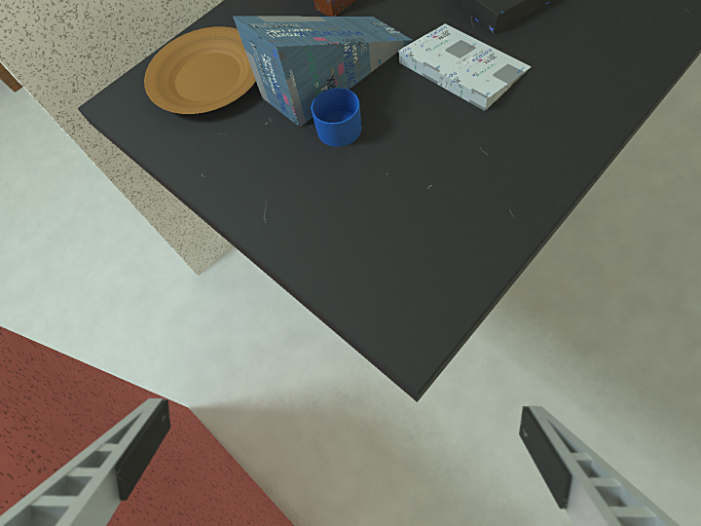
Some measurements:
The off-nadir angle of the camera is 28°.
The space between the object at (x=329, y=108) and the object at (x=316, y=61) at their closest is 0.4 in.
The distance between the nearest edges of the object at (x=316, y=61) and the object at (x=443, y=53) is 0.5 in.
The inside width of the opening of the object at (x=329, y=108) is 1.8 in.
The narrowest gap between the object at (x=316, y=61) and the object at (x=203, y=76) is 0.3 in.
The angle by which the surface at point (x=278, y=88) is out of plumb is 0°.
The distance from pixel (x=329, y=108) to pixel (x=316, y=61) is 2.1 in.
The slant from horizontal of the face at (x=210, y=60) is 0°.
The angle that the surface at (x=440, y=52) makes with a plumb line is 78°.
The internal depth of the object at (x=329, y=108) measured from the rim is 1.2 in.
